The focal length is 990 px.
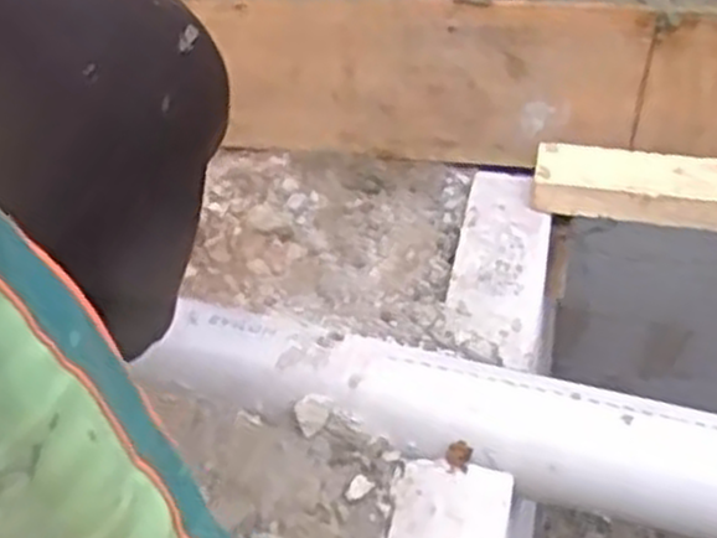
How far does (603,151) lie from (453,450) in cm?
31.8

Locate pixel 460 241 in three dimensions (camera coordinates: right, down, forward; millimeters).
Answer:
(87, -24, 835)

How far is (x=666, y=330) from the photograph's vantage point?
77.30 inches

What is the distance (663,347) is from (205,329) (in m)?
1.437

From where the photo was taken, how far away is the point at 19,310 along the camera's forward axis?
33.3cm

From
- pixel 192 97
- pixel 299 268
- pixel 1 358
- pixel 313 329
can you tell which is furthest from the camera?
pixel 299 268

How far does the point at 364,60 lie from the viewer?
903 mm

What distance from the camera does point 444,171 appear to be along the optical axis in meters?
0.916

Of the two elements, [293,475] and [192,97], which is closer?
[192,97]

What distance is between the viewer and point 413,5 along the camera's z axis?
33.19 inches

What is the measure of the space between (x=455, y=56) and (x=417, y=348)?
28.0 centimetres

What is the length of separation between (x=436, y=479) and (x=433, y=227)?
0.828 ft

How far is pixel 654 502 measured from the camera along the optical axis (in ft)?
2.188

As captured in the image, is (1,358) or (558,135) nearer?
(1,358)

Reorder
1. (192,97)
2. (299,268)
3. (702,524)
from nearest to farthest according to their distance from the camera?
1. (192,97)
2. (702,524)
3. (299,268)

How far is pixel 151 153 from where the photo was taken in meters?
0.393

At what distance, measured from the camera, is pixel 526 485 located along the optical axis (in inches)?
27.30

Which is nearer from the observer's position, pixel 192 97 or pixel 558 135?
pixel 192 97

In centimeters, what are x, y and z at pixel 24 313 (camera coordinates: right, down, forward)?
(-11.1, 1.4, 33.4)

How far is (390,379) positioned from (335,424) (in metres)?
0.049

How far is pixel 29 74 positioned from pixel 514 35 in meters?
0.542

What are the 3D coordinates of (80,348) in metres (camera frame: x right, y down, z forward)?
(-0.097, 0.028, 0.351)

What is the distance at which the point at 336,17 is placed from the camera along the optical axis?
35.02 inches
